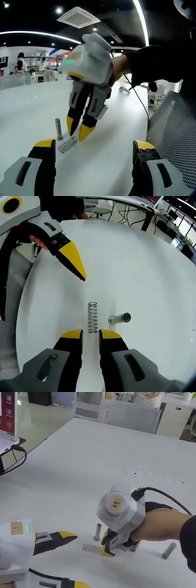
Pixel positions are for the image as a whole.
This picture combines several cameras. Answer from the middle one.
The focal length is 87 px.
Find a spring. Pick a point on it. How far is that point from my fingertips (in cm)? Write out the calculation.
Where the fingertips would meet: pixel (90, 332), depth ~ 12.5 cm
Spring: pixel (93, 314), depth ~ 14.5 cm
Forward = object depth - fingertip depth = 14.5 - 12.5 = 2.0 cm
Right of the fingertips ~ 0.5 cm
Down from the fingertips ~ -2.4 cm
Distance = sqrt(forward**2 + right**2 + down**2) = sqrt(2.0**2 + 0.5**2 + (-2.4)**2) = 3.2 cm
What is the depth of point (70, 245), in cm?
9.4
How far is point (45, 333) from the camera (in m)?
0.130
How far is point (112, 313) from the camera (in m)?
0.146
